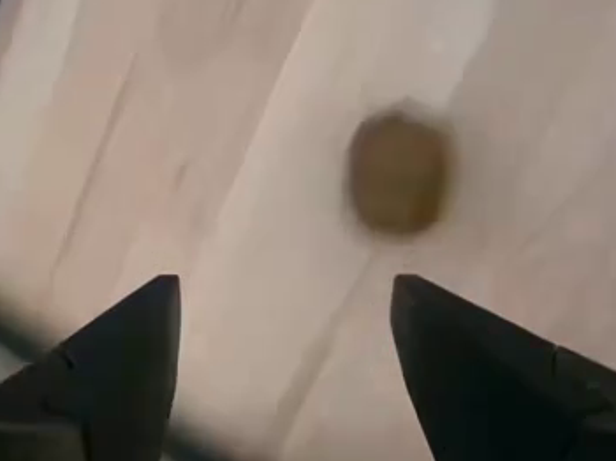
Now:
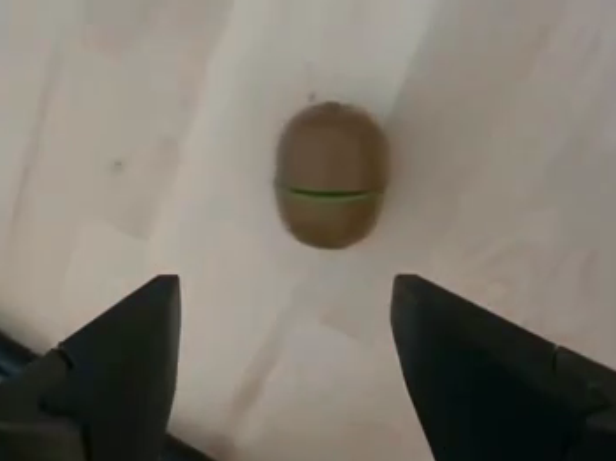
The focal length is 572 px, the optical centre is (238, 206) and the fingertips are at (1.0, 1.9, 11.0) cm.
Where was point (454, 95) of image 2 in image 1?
[504, 106]
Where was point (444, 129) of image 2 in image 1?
[495, 136]
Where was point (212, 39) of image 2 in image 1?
[280, 59]
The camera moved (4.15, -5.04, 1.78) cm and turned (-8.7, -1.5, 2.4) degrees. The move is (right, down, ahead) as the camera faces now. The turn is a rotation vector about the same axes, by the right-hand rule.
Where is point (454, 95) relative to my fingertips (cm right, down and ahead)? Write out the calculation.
In image 1: (504, 106)
Lens distortion: small
Without the rotation = (504, 106) rotated by (8.7, 1.5, -2.4) degrees = (527, -1)
Parallax in y = -1 − 95 = -96 px
Pixels from centre = -1 − 206 = -207 px
Depth = (focal length × move down − pixels from centre × move ahead) / parallax = (572 × (-5.04) − (-207) × 1.78) / (-96) = (-2882.88 − (-368.46)) / (-96) = -2514.42 / (-96) = 26.2 cm
Right of the camera = (x − centre x) × depth / focal length = (454 − 238) × 26.2 / 572 = 9.9 cm
Down from the camera = (y − centre y) × depth / focal length = (95 − 206) × 26.2 / 572 = -5.1 cm
Offset = (right, down, depth) − fingertips = (9.9, -5.1, 26.2) − (1.0, 1.9, 11.0) = (8.9, -7.0, 15.2) cm
Is that point where the fingertips would close? no
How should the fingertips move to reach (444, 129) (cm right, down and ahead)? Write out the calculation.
In image 1: (495, 136)
Lens distortion: small
Without the rotation = (495, 136) rotated by (8.7, 1.5, -2.4) degrees = (517, 32)
Parallax in y = 32 − 129 = -97 px
Pixels from centre = 32 − 206 = -174 px
Depth = (focal length × move down − pixels from centre × move ahead) / parallax = (572 × (-5.04) − (-174) × 1.78) / (-97) = (-2882.88 − (-309.72)) / (-97) = -2573.16 / (-97) = 26.5 cm
Right of the camera = (x − centre x) × depth / focal length = (444 − 238) × 26.5 / 572 = 9.5 cm
Down from the camera = (y − centre y) × depth / focal length = (129 − 206) × 26.5 / 572 = -3.6 cm
Offset = (right, down, depth) − fingertips = (9.5, -3.6, 26.5) − (1.0, 1.9, 11.0) = (8.5, -5.5, 15.5) cm
Is that point where the fingertips would close? no
